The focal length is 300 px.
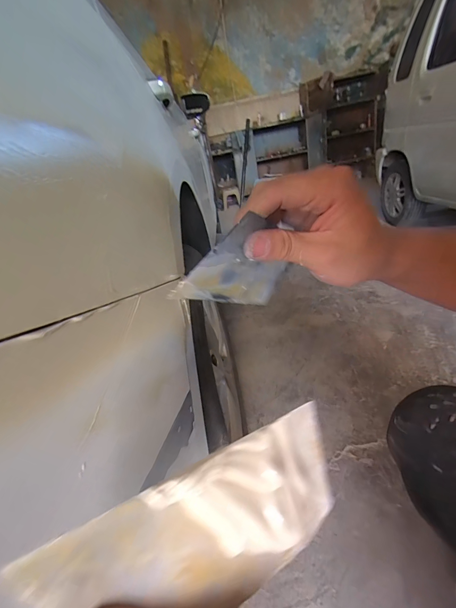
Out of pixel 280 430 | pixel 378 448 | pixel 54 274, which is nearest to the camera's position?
pixel 280 430

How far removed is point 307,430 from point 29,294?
563 millimetres

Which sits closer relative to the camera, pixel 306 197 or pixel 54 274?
pixel 306 197

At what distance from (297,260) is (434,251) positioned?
0.159m

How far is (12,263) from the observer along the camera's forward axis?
1.717 ft

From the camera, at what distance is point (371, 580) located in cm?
57.3

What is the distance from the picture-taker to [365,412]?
996 millimetres

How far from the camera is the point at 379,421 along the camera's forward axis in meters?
0.967

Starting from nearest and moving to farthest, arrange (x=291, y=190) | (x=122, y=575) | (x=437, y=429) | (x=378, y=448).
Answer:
(x=122, y=575), (x=291, y=190), (x=437, y=429), (x=378, y=448)

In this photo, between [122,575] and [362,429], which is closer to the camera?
[122,575]

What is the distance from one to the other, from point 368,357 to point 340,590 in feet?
2.672

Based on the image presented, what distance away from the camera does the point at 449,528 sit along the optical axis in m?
0.357

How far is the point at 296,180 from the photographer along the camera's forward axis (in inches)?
8.05

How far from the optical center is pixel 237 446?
13.8 cm

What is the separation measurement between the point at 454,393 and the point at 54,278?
66.8 centimetres

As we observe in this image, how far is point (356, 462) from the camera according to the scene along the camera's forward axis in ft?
2.667

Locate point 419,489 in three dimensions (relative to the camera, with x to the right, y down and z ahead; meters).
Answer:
(0.252, 0.244, 0.385)

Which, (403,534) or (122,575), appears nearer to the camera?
(122,575)

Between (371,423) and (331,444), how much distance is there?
0.161m

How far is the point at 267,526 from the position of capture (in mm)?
129

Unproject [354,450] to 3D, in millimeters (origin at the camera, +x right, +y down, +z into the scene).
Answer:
(363, 423, 848)

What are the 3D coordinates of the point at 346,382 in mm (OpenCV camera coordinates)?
(459, 308, 1160)

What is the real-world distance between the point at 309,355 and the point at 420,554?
2.459 feet
